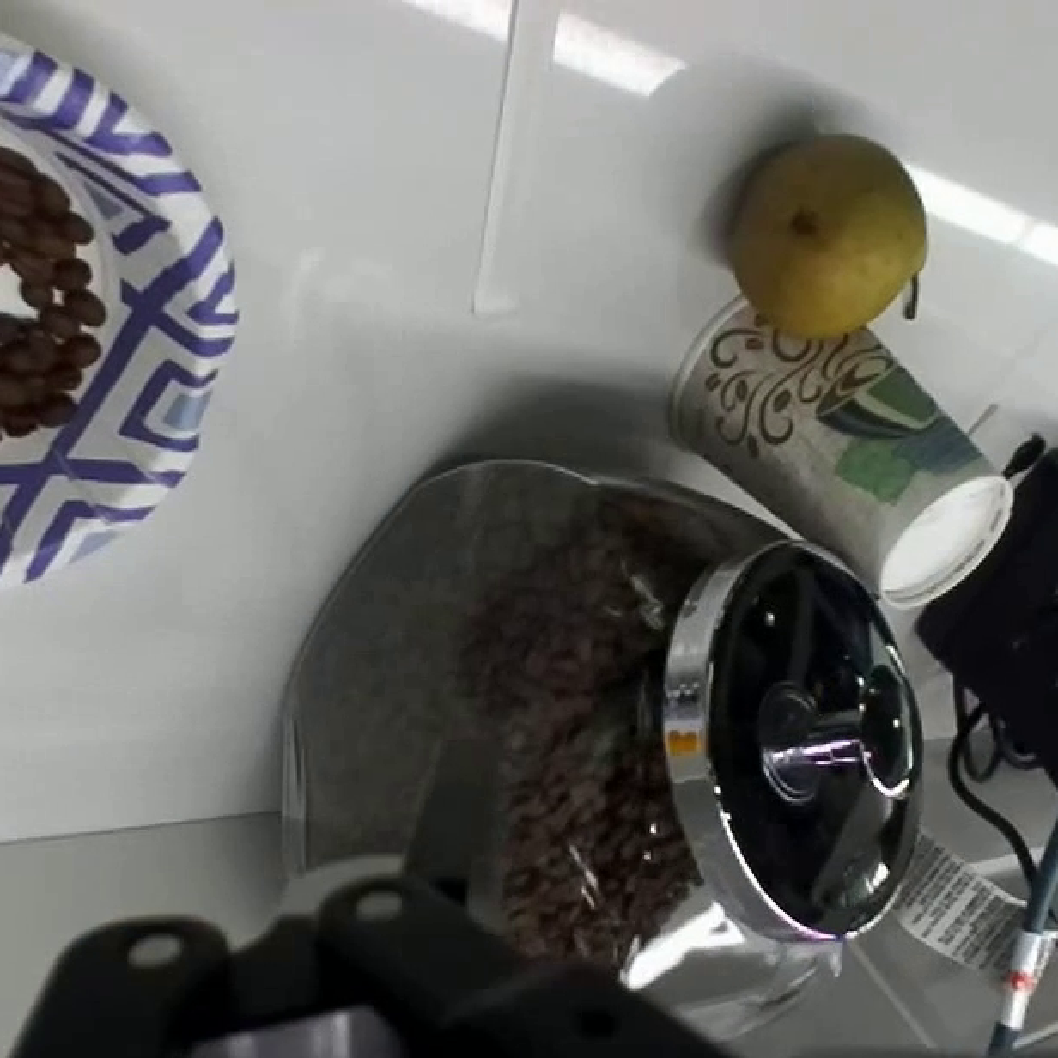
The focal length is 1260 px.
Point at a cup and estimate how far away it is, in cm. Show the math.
Pixel: (804, 414)
Edge pixels: (705, 333), (987, 551)
Span in the image = sqrt((987 - 705)^2 + (551 - 333)^2) = 356 px
Real span ≈ 13.2 cm
Depth = focal length * real span / span in the image = 1260 * 13.2 / 356 = 46.7 cm
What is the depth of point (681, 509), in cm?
41.5
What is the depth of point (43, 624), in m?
0.402
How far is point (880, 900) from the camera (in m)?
0.405
